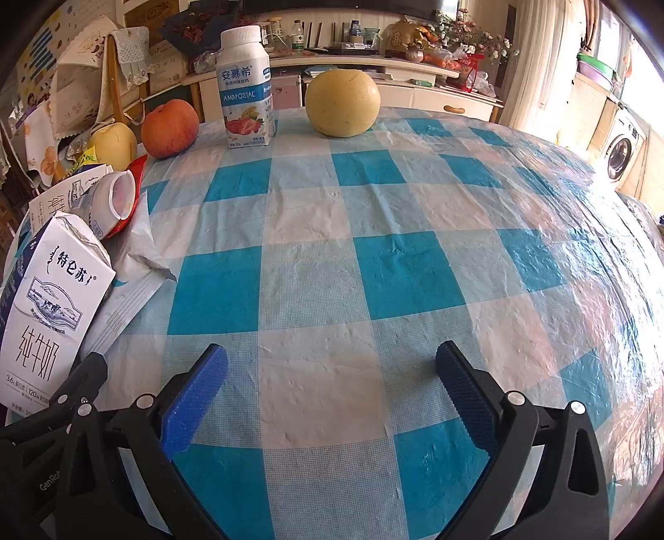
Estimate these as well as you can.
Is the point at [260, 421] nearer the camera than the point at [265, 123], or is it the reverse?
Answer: point at [260, 421]
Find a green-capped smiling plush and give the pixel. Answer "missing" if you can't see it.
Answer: missing
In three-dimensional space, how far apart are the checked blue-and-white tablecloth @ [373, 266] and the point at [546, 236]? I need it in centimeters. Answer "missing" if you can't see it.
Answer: 17
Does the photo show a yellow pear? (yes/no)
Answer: yes
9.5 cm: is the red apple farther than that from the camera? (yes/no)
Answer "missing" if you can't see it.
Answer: yes
